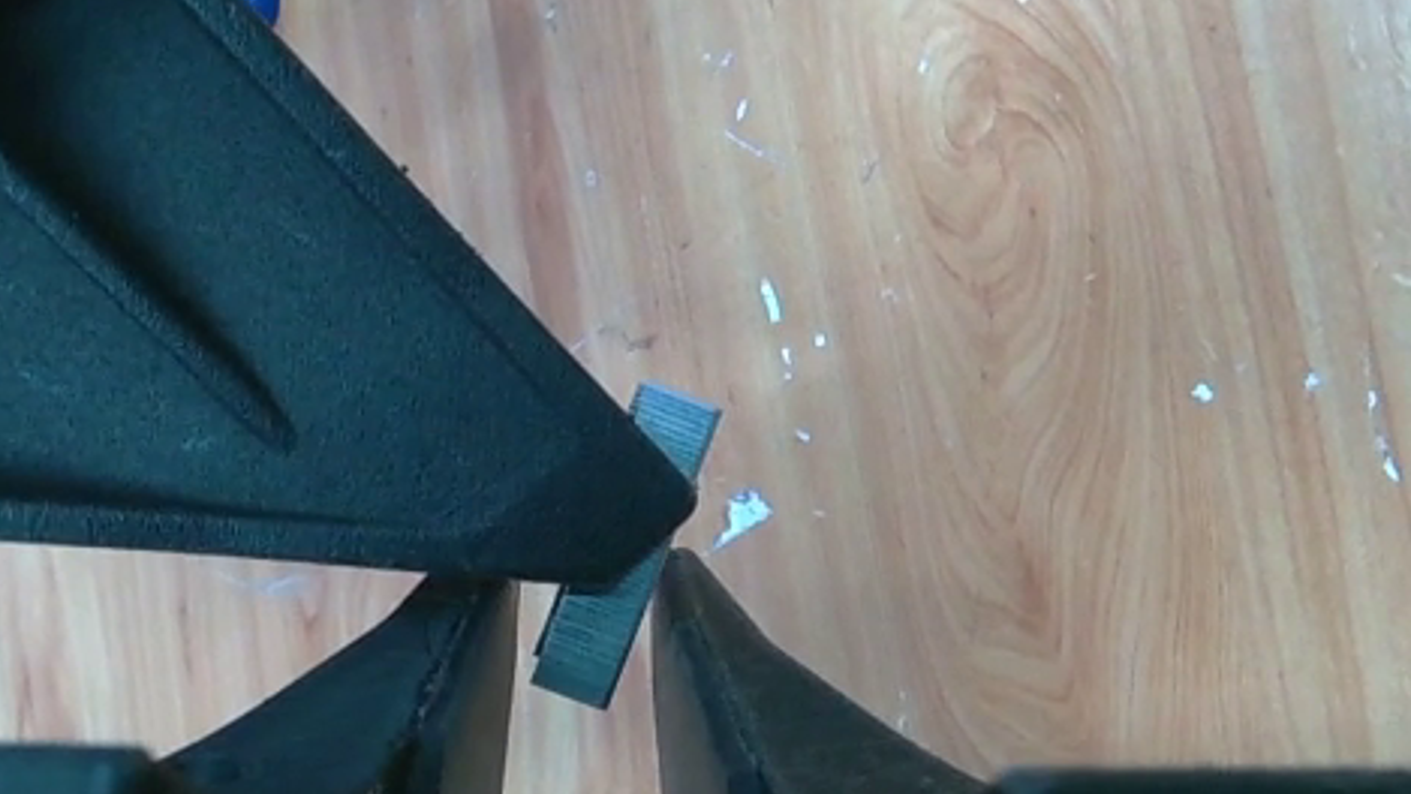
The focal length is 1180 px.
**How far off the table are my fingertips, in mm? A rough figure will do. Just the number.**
82

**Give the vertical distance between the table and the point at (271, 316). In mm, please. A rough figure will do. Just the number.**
135

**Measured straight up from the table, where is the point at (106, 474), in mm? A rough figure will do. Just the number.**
144

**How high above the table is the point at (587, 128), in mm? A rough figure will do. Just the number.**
0

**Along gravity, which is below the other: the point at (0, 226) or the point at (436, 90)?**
point at (436, 90)

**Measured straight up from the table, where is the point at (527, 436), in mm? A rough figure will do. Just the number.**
120

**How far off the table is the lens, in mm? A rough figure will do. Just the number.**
193

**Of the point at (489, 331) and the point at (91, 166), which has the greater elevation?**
point at (91, 166)

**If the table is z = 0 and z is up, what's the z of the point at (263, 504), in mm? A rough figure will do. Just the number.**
135

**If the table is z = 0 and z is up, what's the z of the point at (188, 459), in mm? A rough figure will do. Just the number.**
139

